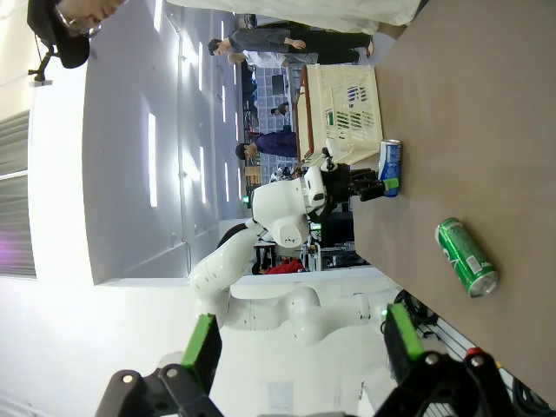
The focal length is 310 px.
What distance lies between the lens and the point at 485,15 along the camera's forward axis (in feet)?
1.01

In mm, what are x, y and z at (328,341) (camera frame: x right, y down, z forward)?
(345, 864, 1982)

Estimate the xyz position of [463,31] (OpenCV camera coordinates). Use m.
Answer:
(0.291, -0.285, 0.373)

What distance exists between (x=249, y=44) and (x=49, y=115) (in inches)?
76.44

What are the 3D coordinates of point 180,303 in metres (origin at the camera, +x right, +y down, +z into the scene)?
(-0.637, 0.590, 1.938)

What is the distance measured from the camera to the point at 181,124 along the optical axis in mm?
4124

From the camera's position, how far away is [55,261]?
6.241 feet

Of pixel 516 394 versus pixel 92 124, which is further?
pixel 92 124

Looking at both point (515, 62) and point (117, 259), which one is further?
point (117, 259)

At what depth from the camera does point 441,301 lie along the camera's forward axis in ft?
1.76

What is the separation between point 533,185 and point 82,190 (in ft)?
7.57

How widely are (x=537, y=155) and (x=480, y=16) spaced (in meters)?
0.22

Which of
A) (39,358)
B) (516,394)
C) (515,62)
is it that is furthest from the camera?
(39,358)

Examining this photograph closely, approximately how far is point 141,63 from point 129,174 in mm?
1206

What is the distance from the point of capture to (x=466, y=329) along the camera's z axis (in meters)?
0.44

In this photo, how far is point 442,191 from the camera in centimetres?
52.5

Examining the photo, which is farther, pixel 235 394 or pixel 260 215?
pixel 235 394

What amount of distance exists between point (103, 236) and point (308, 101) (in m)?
2.00

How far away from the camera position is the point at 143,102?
2.93 meters

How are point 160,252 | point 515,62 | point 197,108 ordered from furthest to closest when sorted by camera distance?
point 197,108 → point 160,252 → point 515,62

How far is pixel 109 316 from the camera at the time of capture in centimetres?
192.8

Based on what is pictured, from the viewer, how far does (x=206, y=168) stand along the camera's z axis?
5.34 meters

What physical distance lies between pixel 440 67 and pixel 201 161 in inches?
192.80
